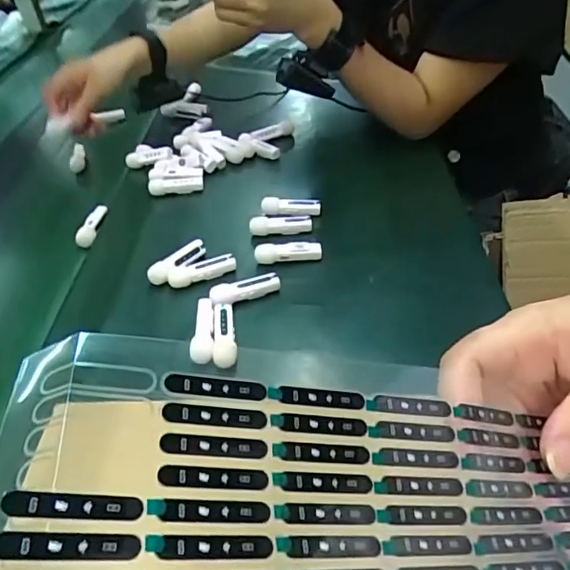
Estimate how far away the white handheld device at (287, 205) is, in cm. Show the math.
Opposite edges: (261, 205), (321, 207)
Real size ≈ 6.7 cm
Size in pixels = √((321 − 261)² + (207 − 205)²) = 60 px
Focal length ≈ 510 px
Distance = focal length × real size ÷ size in pixels = 510 × 6.7 ÷ 60 = 57.0 cm
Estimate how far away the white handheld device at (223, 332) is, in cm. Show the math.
Opposite edges: (225, 304), (224, 369)
Real size ≈ 5.5 cm
Size in pixels = √((225 − 224)² + (369 − 304)²) = 65 px
Distance = focal length × real size ÷ size in pixels = 510 × 5.5 ÷ 65 = 43.2 cm
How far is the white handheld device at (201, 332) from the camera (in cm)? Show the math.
Opposite edges: (206, 298), (199, 364)
Real size ≈ 5.6 cm
Size in pixels = √((206 − 199)² + (364 − 298)²) = 66 px
Distance = focal length × real size ÷ size in pixels = 510 × 5.6 ÷ 66 = 43.3 cm
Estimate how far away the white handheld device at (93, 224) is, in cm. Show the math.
Opposite edges: (100, 204), (80, 247)
Real size ≈ 5.4 cm
Size in pixels = √((100 − 80)² + (247 − 204)²) = 47 px
Distance = focal length × real size ÷ size in pixels = 510 × 5.4 ÷ 47 = 58.6 cm
